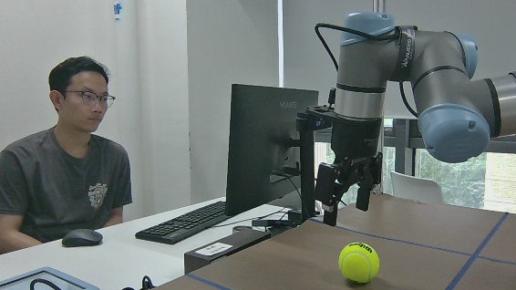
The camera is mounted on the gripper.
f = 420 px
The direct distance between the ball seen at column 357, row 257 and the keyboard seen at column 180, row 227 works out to 0.744 m.
